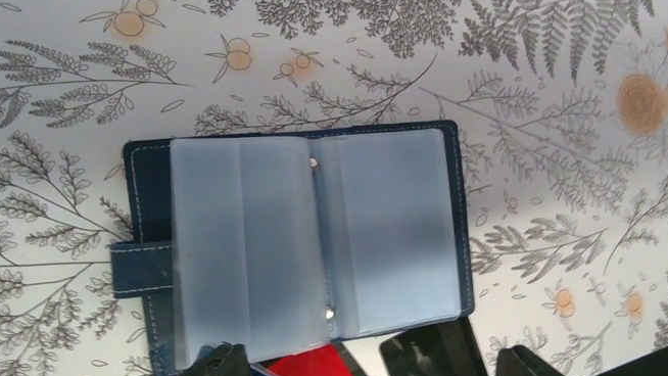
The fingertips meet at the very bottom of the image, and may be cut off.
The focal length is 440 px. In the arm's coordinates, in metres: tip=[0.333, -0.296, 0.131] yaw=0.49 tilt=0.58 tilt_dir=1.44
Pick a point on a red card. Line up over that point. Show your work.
Red card: pixel (315, 369)
Going straight down, the gripper lands at: (289, 296)
Offset right in the picture: about 0.015 m
Offset up in the picture: about -0.038 m
Picture right, in the arm's axes = (cos(yaw), sin(yaw)) = (cos(0.49), sin(0.49)) = (0.882, 0.471)
Picture up, in the arm's axes = (-sin(yaw), cos(yaw)) = (-0.471, 0.882)
Move = offset right * picture right + offset up * picture up = 0.015 * (0.882, 0.471) + (-0.038) * (-0.471, 0.882) = (0.031, -0.026) m
Goal = tip + move = (0.333, -0.296) + (0.031, -0.026) = (0.364, -0.322) m
Distance to move = sqrt(0.031^2 + (-0.026)^2) = 0.040 m
Lined up before the move (within 0.02 m)? 0.040 >= 0.02, so no
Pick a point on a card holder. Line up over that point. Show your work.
Card holder: pixel (321, 213)
Going straight down, the gripper lands at: (289, 296)
Offset right in the picture: about 0.016 m
Offset up in the picture: about 0.037 m
Picture right, in the arm's axes = (cos(yaw), sin(yaw)) = (cos(0.49), sin(0.49)) = (0.882, 0.471)
Picture up, in the arm's axes = (-sin(yaw), cos(yaw)) = (-0.471, 0.882)
Move = offset right * picture right + offset up * picture up = 0.016 * (0.882, 0.471) + 0.037 * (-0.471, 0.882) = (-0.003, 0.040) m
Goal = tip + move = (0.333, -0.296) + (-0.003, 0.040) = (0.330, -0.256) m
Distance to move = sqrt((-0.003)^2 + 0.040^2) = 0.040 m
Lined up before the move (within 0.02 m)? 0.040 >= 0.02, so no
